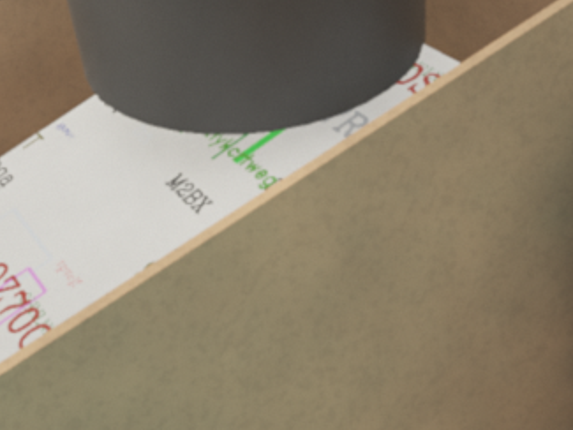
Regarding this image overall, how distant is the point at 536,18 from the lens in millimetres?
375

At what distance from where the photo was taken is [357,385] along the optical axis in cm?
39.6

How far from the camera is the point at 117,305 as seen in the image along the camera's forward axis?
0.32 meters

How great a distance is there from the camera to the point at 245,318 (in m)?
0.35

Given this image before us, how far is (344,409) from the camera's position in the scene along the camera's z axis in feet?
1.31

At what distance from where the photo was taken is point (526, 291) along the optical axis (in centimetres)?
43.0

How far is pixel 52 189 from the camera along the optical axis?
52.2 cm

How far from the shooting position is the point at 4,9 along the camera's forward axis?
57.5cm
